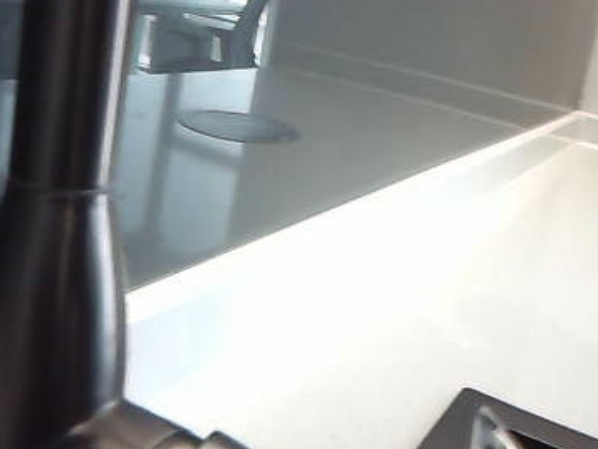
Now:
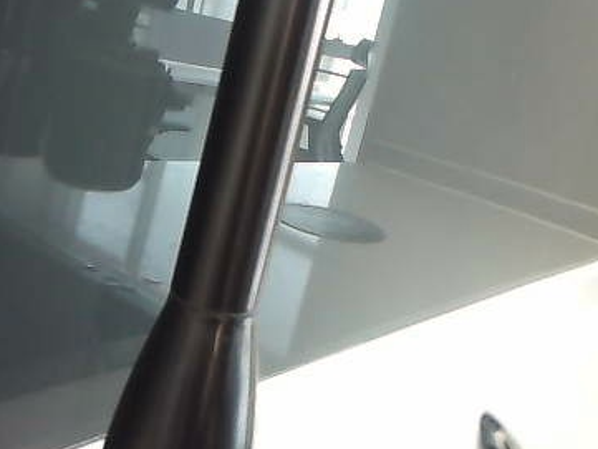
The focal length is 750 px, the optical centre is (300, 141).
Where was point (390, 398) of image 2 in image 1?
[305, 286]
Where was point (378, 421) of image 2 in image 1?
[294, 309]
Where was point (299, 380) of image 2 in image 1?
[205, 274]
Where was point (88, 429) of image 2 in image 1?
out of view
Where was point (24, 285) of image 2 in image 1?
out of view
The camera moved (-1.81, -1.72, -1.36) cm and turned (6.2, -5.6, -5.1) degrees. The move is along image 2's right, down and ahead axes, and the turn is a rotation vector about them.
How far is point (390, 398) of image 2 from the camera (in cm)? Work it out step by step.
Same point in image 1: (305, 286)
Lens distortion: small
Corrected for the turn = (305, 286) rotated by (-6.2, 5.6, 5.1) degrees = (363, 376)
Shift in x = 363 − 390 = -27 px
Pixels from centre = 363 − 300 = 63 px
Depth = (focal length × move right − pixels from centre × move ahead) / shift = (750 × (-1.81) − 63 × (-1.36)) / (-27) = (-1357.5 − (-85.68)) / (-27) = -1271.82 / (-27) = 47.1 cm
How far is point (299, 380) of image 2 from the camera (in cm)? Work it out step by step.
Same point in image 1: (205, 274)
Lens distortion: small
Corrected for the turn = (205, 274) rotated by (-6.2, 5.6, 5.1) degrees = (262, 352)
Shift in x = 262 − 299 = -37 px
Pixels from centre = 262 − 300 = -38 px
Depth = (focal length × move right − pixels from centre × move ahead) / shift = (750 × (-1.81) − (-38) × (-1.36)) / (-37) = (-1357.5 − 51.68) / (-37) = -1409.18 / (-37) = 38.1 cm
